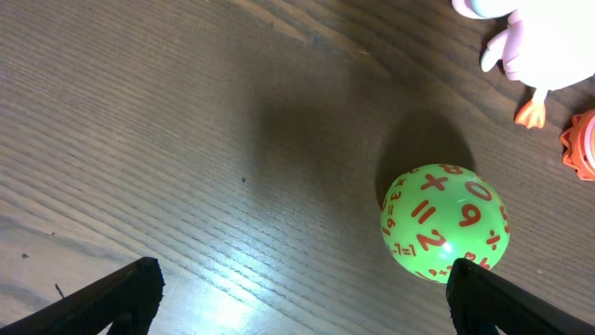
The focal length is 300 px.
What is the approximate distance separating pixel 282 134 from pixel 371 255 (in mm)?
103

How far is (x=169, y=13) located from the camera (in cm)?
20.7

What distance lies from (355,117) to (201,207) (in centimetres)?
12.2

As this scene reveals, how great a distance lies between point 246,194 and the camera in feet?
0.677

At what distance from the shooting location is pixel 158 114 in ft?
0.677

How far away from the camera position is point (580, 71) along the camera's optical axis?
17.6cm

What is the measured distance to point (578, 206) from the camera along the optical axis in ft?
0.683

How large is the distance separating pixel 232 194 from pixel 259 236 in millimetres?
34

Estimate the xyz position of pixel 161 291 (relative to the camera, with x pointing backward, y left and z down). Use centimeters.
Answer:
(-9.9, 4.6, 4.1)

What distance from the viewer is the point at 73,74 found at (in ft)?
0.675

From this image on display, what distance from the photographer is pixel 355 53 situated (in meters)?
0.208

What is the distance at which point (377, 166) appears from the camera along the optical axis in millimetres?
207

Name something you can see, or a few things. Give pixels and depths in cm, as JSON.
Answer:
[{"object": "ball", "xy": [445, 223], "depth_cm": 14.4}]

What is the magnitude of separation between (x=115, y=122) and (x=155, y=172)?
44 millimetres

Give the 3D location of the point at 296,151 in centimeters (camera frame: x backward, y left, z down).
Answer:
(-20.7, 0.3, -1.1)
